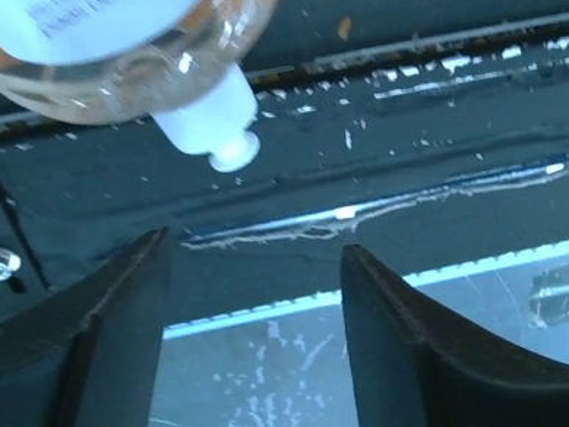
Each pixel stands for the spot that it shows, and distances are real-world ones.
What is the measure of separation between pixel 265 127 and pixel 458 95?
0.080m

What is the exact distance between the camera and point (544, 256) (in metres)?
0.310

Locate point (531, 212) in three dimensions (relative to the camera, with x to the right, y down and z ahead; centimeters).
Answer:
(12.0, -0.1, 28.4)

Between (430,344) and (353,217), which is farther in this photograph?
(353,217)

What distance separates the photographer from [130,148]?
21.7cm

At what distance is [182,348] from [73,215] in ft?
0.338

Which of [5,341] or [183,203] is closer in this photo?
[5,341]

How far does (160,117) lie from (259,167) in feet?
0.235

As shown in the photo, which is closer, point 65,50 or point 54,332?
point 54,332

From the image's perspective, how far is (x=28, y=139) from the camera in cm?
20.6

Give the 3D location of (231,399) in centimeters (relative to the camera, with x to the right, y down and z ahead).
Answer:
(-3.1, 10.9, 34.0)

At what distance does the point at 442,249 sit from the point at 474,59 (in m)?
0.102

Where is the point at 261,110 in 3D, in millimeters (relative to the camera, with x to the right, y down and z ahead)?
(-9, -39, 217)

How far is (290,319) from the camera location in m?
0.300

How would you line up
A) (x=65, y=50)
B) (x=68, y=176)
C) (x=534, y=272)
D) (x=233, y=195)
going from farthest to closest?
(x=534, y=272) > (x=233, y=195) > (x=68, y=176) > (x=65, y=50)

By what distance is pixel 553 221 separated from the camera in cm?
29.1

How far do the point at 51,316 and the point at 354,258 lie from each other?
0.071 metres

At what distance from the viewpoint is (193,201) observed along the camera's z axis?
238 mm

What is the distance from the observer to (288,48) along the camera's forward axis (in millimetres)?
221

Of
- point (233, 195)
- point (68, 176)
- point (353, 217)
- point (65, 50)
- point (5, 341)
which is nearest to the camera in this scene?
point (5, 341)

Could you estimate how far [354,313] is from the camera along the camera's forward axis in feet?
0.434

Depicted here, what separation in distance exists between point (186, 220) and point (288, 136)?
0.188 ft

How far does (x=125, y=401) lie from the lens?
4.29 inches
